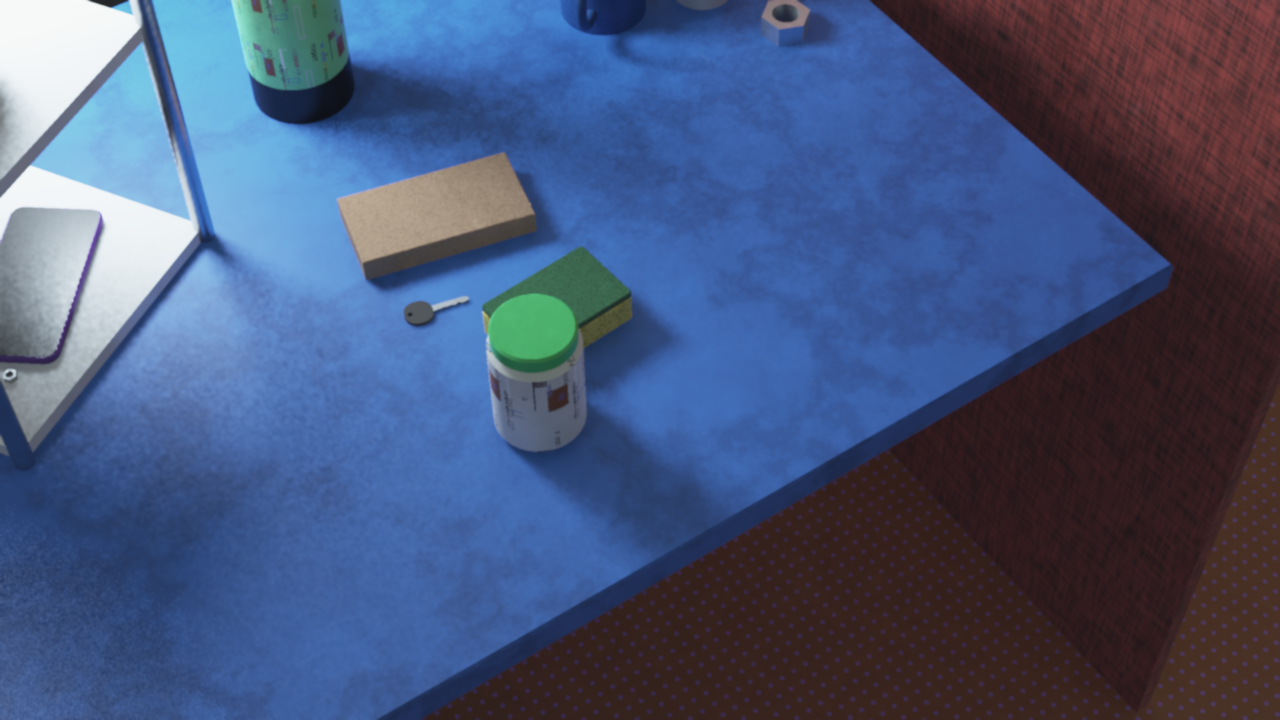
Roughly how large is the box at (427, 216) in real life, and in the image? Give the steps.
Real size: about 14.5 cm
Opposite edges: (350, 239), (522, 190)
Size in the image = sqrt((522 - 350)^2 + (239 - 190)^2) = 179 px
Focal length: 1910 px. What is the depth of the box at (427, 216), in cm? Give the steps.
Distance = focal length * real size / size in the image = 1910 * 14.5 / 179 = 154.7 cm
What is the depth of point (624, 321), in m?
1.490
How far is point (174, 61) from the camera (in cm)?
169.0
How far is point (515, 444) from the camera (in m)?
1.410
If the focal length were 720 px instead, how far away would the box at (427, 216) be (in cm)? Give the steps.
Distance = focal length * real size / size in the image = 720 * 14.5 / 179 = 58.3 cm
